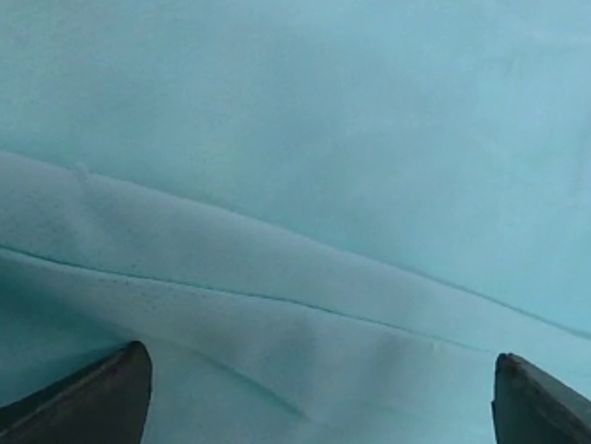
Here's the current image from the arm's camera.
How much lateral travel brings the tool tip in line with the teal fabric located at (338,128)? -> Right 4mm.
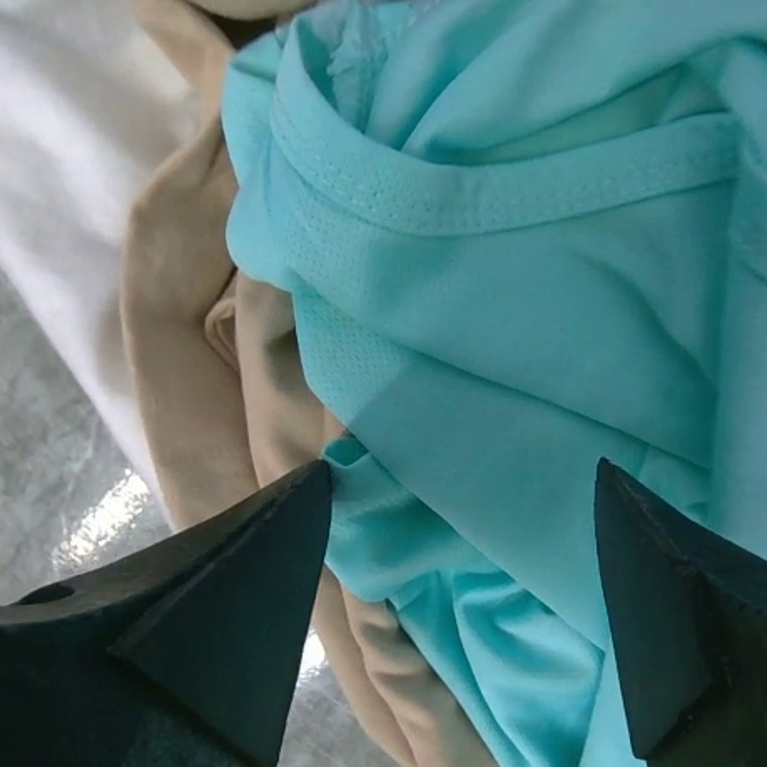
How much lateral travel brings the tool tip in line with the teal fabric located at (682,243)? -> Right 47mm.
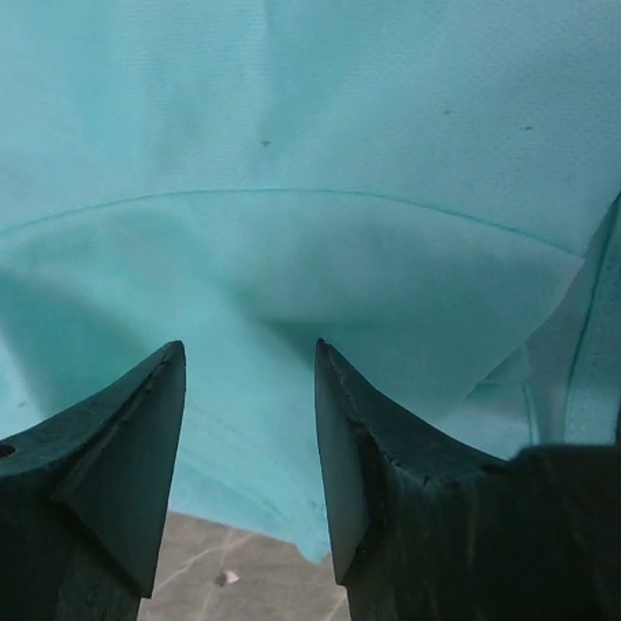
How much lateral travel brings the tool tip in line with the teal fabric located at (424,168)? -> Right 45mm.
